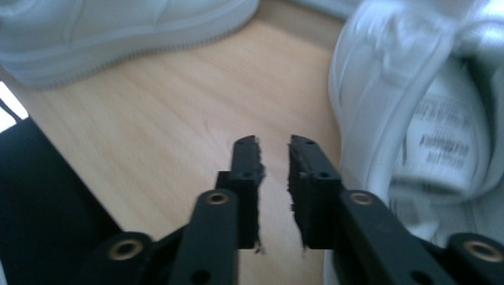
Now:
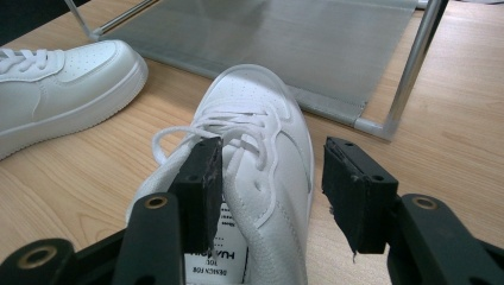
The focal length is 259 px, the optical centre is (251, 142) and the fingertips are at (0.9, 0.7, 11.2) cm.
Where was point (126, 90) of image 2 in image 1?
[243, 10]
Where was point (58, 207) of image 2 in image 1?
[181, 112]
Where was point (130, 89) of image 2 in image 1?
[246, 9]
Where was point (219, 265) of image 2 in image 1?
[454, 158]
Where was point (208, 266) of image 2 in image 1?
[443, 158]
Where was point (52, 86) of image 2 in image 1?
out of view
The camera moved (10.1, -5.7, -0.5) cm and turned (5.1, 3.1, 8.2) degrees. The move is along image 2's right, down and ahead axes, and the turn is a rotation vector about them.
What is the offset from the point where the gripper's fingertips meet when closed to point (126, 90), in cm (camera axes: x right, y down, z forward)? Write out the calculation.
Same point in image 1: (243, 10)
Lens distortion: small
With the camera's turn undone = (243, 10) rotated by (-5.1, -3.1, -8.2) degrees = (213, 41)
Parallax in x = 213 - 126 = 87 px
Pixels from centre = 213 - 251 = -38 px
Depth = (focal length * move right - pixels from centre * move ahead) / parallax = (259 * 10.1 - (-38) * (-0.5)) / 87 = (2615.9 - 19) / 87 = 2596.9 / 87 = 29.8 cm
Right of the camera = (x - centre x) * depth / focal length = (126 - 251) * 29.8 / 259 = -14.4 cm
Down from the camera = (y - centre y) * depth / focal length = (90 - 142) * 29.8 / 259 = -6.0 cm
From the fingertips = (right, down, depth) - fingertips = (-14.4, -6.0, 29.8) - (0.9, 0.7, 11.2) = (-15.3, -6.7, 18.6) cm
If I closed now, would that point be between the fingertips? no
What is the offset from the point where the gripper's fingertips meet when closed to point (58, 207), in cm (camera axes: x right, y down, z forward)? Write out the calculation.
Same point in image 1: (181, 112)
Lens distortion: small
With the camera's turn undone = (181, 112) rotated by (-5.1, -3.1, -8.2) degrees = (164, 146)
Parallax in x = 164 - 58 = 106 px
Pixels from centre = 164 - 251 = -87 px
Depth = (focal length * move right - pixels from centre * move ahead) / parallax = (259 * 10.1 - (-87) * (-0.5)) / 106 = (2615.9 - 43.5) / 106 = 2572.4 / 106 = 24.3 cm
Right of the camera ≈ -18.3 cm
Down from the camera ≈ 6.2 cm
From the fingertips = (right, down, depth) - fingertips = (-18.3, 6.2, 24.3) - (0.9, 0.7, 11.2) = (-19.2, 5.5, 13.1) cm
If I closed now, would that point be between the fingertips? no
